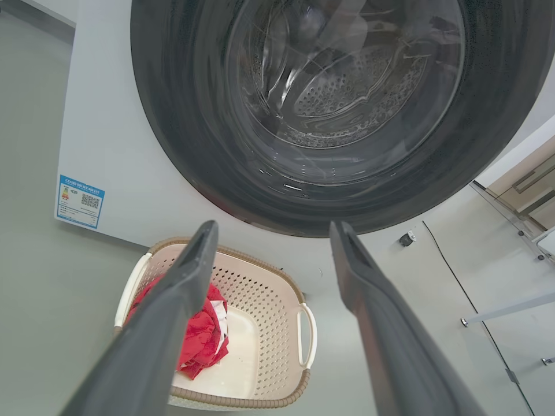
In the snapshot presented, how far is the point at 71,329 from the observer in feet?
1.397

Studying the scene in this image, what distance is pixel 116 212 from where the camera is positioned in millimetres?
519

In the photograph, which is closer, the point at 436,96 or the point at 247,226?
the point at 436,96

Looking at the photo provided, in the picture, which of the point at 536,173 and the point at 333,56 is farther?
the point at 536,173

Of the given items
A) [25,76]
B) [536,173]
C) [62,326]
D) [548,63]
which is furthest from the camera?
[536,173]

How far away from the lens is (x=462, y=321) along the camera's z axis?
42.42 inches

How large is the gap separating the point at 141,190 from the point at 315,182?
0.299 metres

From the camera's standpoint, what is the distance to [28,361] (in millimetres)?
368

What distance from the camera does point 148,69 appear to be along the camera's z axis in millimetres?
331

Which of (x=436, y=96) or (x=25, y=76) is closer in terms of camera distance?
(x=436, y=96)

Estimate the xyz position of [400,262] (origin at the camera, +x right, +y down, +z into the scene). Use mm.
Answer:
(502, 222, 1141)

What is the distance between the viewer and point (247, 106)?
40.9cm

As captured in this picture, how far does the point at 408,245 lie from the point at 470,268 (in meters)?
0.548

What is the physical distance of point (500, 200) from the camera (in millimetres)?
3570

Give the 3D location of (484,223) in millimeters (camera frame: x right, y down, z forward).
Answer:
(1738, 128, 2354)

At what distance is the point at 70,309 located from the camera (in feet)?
1.456

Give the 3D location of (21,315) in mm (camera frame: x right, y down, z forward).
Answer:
(-392, 164, 401)

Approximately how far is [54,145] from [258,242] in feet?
1.705

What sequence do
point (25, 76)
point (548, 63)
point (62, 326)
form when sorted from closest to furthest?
point (548, 63) → point (62, 326) → point (25, 76)

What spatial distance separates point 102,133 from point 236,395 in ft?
1.582

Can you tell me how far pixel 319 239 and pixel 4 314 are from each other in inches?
21.25

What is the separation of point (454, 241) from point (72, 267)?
1811 millimetres

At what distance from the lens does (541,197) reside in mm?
3362
